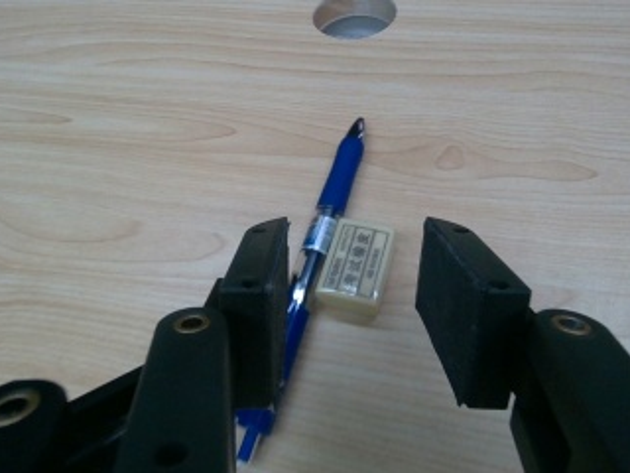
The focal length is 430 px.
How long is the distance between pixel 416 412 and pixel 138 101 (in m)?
0.21

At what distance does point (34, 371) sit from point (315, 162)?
0.14 meters

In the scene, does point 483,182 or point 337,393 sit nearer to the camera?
point 337,393

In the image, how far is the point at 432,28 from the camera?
0.786 ft

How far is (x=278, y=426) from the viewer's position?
0.14 m

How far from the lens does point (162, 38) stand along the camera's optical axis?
0.27 metres

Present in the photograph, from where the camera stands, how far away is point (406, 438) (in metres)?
0.13

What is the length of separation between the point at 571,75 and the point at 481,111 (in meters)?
0.05

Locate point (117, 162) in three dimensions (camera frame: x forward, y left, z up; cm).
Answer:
(21.3, 9.9, 3.7)

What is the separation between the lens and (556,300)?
0.496 ft

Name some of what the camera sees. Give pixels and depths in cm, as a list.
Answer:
- blue plastic pen [329, 209]: 17.1 cm
- small cream rectangular eraser [353, 269]: 15.3 cm

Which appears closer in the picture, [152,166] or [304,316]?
[304,316]

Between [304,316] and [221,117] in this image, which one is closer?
[304,316]

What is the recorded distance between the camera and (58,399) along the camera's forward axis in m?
0.06

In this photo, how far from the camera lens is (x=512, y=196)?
17.6cm

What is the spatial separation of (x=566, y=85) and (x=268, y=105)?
0.478 ft

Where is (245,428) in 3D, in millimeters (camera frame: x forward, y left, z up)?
(139, 23, -63)

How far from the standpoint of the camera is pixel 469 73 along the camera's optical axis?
0.22 metres
